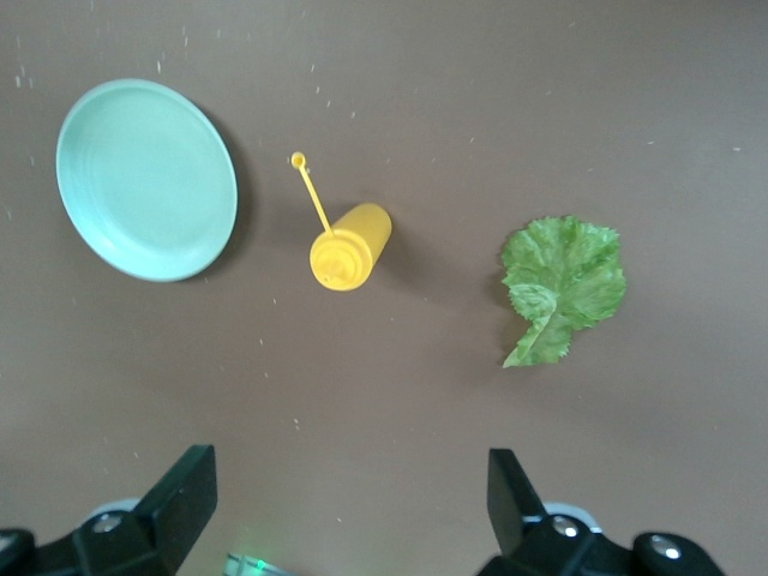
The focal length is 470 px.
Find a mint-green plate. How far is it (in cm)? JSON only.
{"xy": [143, 179], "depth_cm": 49.0}
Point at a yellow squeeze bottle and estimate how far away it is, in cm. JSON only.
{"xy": [349, 245], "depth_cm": 33.5}
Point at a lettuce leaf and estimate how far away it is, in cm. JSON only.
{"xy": [564, 288], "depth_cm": 46.0}
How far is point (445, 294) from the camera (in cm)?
48.8
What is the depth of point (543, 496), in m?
0.547
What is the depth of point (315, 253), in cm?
34.1
